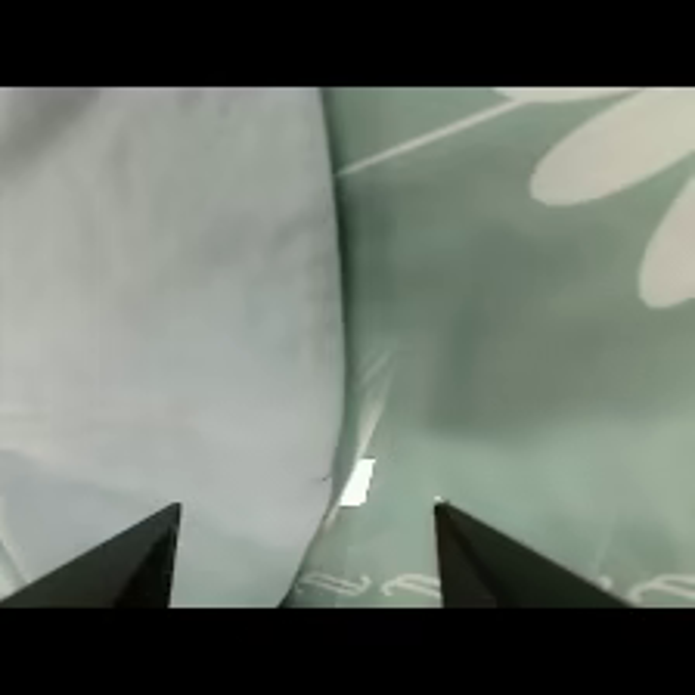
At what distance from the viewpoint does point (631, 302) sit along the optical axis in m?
0.130

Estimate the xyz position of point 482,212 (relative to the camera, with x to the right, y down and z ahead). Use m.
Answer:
(0.035, -0.033, 0.136)

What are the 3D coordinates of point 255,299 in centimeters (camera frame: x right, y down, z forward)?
(-1.1, -2.1, 17.3)

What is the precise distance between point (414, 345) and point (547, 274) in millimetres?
34

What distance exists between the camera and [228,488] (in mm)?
214

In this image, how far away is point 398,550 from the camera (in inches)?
7.74

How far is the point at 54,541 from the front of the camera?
0.280 m

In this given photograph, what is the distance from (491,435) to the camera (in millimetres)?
161

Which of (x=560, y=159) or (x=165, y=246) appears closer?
(x=560, y=159)

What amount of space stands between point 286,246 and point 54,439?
5.00 inches

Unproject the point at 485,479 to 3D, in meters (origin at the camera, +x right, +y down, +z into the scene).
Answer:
(0.043, 0.022, 0.168)

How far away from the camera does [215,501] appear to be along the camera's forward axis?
0.722 ft

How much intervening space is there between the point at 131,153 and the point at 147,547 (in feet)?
0.304

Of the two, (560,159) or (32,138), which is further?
(32,138)

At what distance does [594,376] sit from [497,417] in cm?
2.4

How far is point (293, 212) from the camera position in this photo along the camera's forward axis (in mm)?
155

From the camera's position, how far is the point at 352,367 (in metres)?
0.170

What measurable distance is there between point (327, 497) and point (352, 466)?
15 millimetres

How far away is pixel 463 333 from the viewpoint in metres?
0.151

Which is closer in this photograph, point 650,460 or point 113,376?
point 650,460

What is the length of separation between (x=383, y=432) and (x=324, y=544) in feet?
0.161
